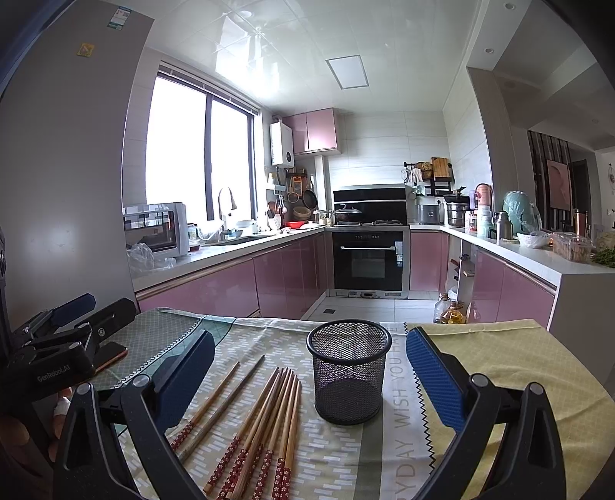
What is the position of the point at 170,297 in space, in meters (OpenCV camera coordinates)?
(-0.499, 0.113, 0.736)

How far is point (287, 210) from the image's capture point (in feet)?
9.106

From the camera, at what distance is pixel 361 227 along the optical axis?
2.381 meters

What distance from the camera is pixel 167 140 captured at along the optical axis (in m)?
1.294

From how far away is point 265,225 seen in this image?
98.23 inches

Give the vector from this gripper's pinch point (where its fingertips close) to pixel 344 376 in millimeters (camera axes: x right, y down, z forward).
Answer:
(32, 68, 76)

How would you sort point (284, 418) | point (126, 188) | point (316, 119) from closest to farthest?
point (284, 418)
point (126, 188)
point (316, 119)

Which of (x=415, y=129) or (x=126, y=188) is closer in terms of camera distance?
(x=126, y=188)

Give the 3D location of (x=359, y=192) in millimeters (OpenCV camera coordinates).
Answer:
(600, -888, 2721)

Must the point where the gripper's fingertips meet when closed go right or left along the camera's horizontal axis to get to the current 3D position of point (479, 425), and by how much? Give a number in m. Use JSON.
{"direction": "right", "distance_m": 0.047}

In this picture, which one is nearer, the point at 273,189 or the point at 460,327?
the point at 460,327

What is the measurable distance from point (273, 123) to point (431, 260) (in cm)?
233.6

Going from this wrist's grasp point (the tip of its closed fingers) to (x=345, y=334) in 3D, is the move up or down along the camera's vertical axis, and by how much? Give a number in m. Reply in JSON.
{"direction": "down", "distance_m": 0.042}

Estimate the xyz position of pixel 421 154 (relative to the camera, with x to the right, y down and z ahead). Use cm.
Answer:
(137.5, -138.1, 243.4)

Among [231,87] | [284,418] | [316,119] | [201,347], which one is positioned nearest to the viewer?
[201,347]

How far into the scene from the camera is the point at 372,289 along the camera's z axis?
2509 millimetres

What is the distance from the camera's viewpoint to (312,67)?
5.002ft

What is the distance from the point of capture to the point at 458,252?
159.3cm

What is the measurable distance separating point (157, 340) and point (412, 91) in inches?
112.35

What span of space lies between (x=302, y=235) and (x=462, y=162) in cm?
183.4

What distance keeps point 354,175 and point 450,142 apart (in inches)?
51.97

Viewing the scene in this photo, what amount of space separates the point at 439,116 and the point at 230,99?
2.461 m

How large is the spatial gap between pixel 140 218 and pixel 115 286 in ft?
1.409

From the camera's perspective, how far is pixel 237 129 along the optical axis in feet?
6.930

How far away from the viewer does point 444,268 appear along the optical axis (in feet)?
6.935

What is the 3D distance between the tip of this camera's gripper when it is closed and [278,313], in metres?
1.493

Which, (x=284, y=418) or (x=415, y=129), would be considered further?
(x=415, y=129)
